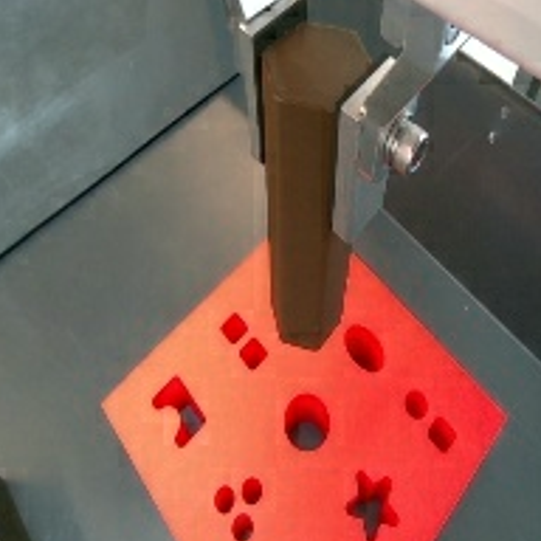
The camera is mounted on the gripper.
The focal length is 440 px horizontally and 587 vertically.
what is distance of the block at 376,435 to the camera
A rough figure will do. 333 mm
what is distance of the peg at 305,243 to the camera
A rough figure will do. 150 mm
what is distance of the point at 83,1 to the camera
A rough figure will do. 499 mm
